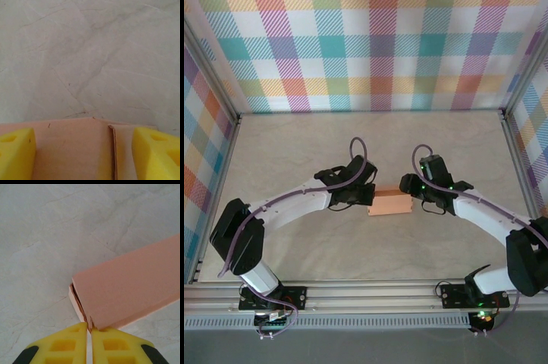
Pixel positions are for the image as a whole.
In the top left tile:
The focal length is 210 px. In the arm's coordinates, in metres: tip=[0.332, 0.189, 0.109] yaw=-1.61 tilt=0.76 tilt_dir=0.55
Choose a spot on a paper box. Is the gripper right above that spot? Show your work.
Paper box: at (72, 155)
Where the gripper would land: (83, 138)
Offset right in the image ≈ -0.004 m
Offset up in the image ≈ -0.006 m
Image right, in the arm's axes = (cos(yaw), sin(yaw)) = (cos(-1.61), sin(-1.61)) = (-0.039, -0.999)
Image up, in the arm's axes = (-sin(yaw), cos(yaw)) = (0.999, -0.039)
Move = offset right * image right + offset up * image up = -0.004 * (-0.039, -0.999) + (-0.006) * (0.999, -0.039) = (-0.006, 0.004) m
Target = tip + move = (0.332, 0.189) + (-0.006, 0.004) = (0.326, 0.193) m
Length of the move = sqrt((-0.006)^2 + 0.004^2) = 0.007 m
Lined up (within 0.02 m)? 0.007 < 0.02, so yes
